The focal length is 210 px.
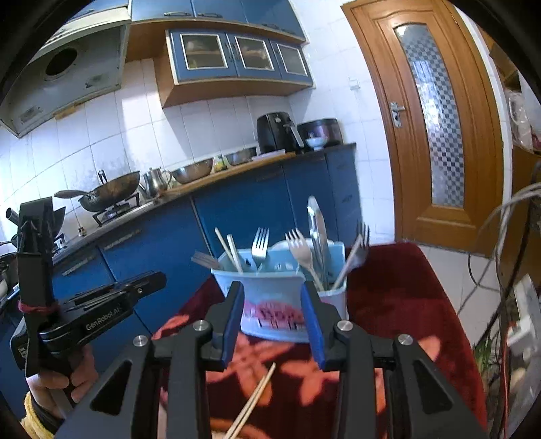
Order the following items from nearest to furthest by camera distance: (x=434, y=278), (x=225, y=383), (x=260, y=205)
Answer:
(x=225, y=383)
(x=434, y=278)
(x=260, y=205)

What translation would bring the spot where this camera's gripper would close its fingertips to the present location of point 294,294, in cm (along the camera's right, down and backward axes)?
(2.8, 4.1, -13.0)

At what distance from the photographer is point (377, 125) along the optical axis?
1182 mm

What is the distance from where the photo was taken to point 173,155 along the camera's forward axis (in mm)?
1078

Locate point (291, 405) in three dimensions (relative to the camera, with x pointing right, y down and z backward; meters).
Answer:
(0.025, 0.213, -0.192)

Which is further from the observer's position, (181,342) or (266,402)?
(266,402)

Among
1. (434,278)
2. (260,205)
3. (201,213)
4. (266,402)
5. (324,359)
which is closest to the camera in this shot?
(324,359)

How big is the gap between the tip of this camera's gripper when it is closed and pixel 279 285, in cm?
13.4

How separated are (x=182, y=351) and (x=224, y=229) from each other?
774 mm

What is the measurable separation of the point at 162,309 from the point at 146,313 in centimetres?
6.7

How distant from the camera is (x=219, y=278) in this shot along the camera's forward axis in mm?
300

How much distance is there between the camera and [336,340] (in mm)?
73

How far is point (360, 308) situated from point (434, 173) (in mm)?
1280

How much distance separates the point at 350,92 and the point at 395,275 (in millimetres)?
1427

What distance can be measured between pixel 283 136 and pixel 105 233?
1.086 metres

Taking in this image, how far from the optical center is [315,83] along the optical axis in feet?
4.358

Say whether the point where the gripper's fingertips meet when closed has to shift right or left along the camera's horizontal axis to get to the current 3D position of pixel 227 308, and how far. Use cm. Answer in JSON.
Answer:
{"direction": "left", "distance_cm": 2.2}

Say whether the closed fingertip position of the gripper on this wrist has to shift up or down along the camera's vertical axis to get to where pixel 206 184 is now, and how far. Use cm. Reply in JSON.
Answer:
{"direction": "up", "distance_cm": 22.0}

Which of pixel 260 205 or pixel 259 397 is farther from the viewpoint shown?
pixel 260 205

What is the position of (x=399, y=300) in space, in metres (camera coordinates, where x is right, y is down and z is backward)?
(0.231, 0.120, -0.311)

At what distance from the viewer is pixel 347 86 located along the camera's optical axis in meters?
1.172

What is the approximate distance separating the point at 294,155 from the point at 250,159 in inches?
11.65

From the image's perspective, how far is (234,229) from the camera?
33.38 inches

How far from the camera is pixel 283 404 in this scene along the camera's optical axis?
19.6 cm

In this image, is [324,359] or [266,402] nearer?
[324,359]

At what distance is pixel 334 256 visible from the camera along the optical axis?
0.928 feet

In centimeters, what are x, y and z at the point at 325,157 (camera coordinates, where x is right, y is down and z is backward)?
(33.2, -47.1, -118.6)
